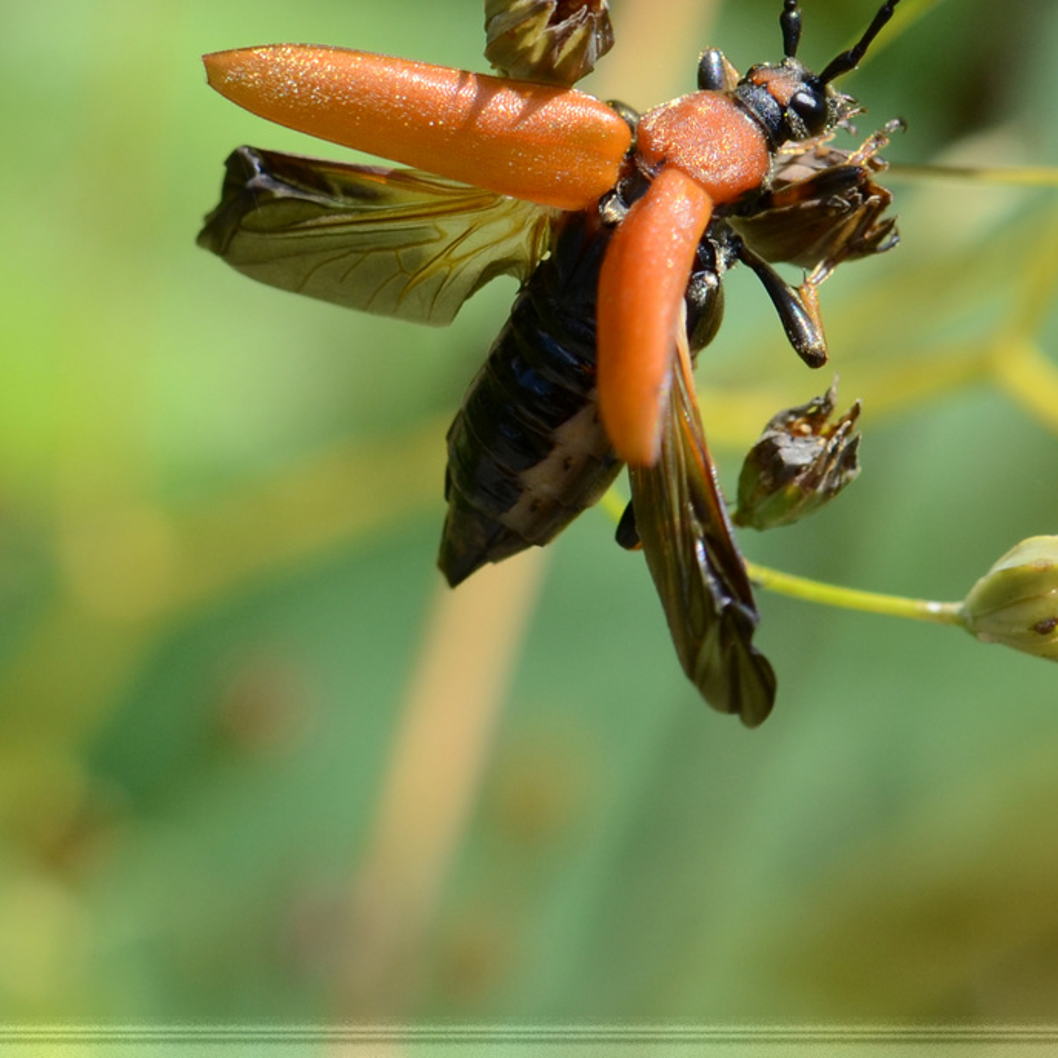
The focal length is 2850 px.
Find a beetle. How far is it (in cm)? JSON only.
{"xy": [578, 265], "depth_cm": 7.9}
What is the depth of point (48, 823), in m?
0.105
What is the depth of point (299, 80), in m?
0.077
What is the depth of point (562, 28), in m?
0.077
